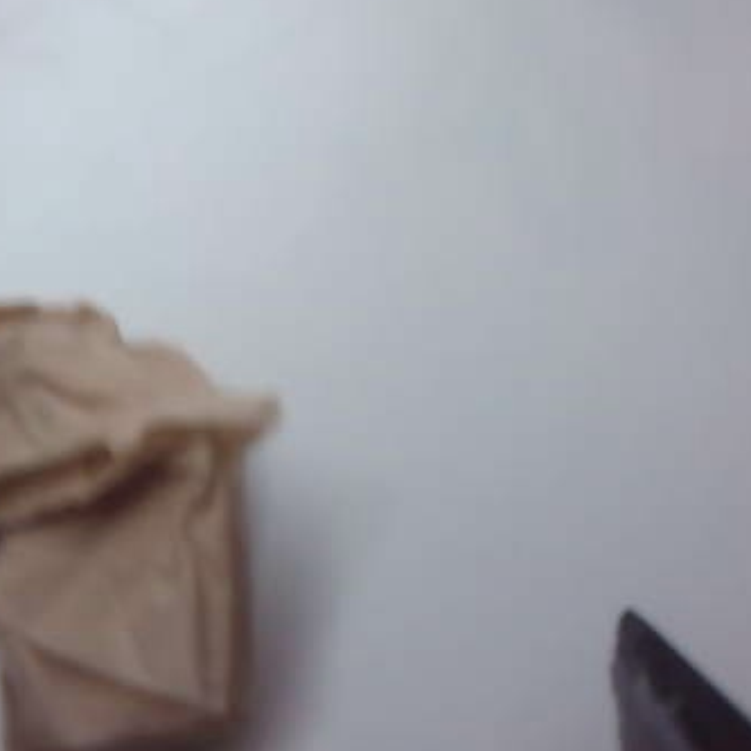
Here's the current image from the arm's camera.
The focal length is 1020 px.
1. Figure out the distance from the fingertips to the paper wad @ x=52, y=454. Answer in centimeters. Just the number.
5.8
